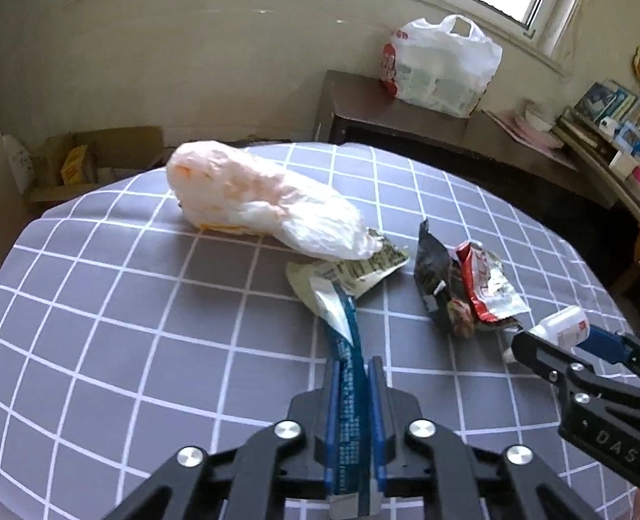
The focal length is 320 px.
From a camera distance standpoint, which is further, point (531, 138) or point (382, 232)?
point (531, 138)

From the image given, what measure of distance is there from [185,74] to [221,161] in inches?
34.90

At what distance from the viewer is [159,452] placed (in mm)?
100

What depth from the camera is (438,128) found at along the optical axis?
606mm

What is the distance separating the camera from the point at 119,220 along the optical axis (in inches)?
7.12

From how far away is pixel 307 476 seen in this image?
2.46 inches

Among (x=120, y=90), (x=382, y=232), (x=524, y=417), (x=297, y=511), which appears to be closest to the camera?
(x=297, y=511)

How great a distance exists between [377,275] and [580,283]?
0.227 metres

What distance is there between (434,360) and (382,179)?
0.548 ft

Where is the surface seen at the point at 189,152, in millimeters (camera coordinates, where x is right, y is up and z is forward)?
(-70, 58, 152)

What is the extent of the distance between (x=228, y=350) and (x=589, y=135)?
1.231m

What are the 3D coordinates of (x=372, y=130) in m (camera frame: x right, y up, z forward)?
(0.090, 0.236, 0.535)

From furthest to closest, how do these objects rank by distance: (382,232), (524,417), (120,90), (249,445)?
1. (120,90)
2. (382,232)
3. (524,417)
4. (249,445)

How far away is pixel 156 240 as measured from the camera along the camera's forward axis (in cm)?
17.6

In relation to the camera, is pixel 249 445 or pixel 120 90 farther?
pixel 120 90

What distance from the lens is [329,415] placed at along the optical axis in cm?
8.1

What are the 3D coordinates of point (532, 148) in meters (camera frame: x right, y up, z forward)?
(0.628, 0.357, 0.756)

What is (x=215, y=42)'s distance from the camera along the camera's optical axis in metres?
0.715

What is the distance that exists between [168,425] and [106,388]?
36 millimetres

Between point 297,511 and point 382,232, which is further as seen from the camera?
point 382,232

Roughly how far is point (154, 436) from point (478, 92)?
34.97 inches

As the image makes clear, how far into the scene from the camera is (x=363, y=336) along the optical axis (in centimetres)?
15.7

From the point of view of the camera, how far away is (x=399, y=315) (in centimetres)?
17.1
